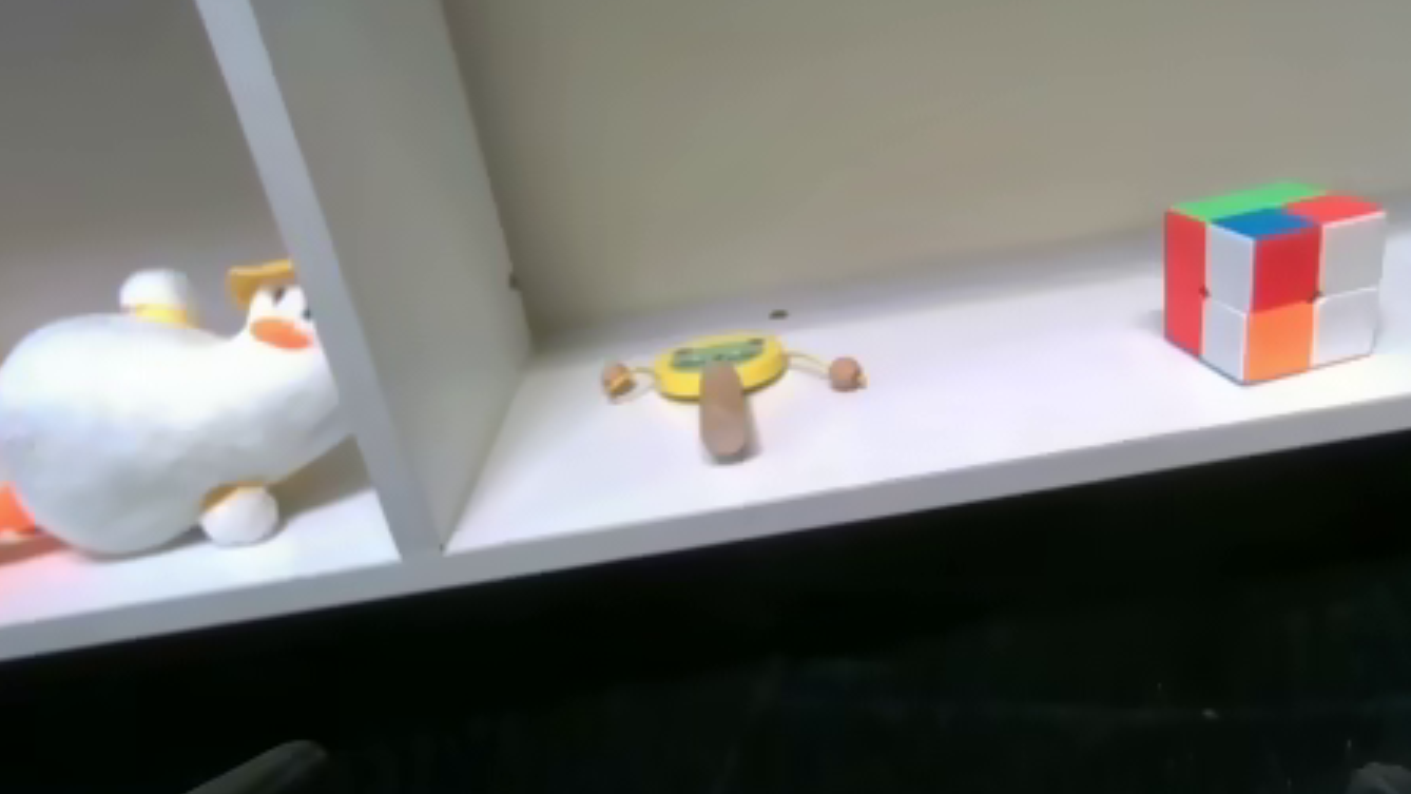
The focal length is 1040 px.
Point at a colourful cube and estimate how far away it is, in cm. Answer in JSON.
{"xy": [1273, 276], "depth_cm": 32.4}
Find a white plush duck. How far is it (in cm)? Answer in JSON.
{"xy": [143, 419], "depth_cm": 31.2}
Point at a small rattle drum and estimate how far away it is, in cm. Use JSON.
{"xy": [719, 378], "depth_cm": 36.7}
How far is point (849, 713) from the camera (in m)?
0.348
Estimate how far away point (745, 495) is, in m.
0.323
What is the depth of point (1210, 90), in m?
0.464
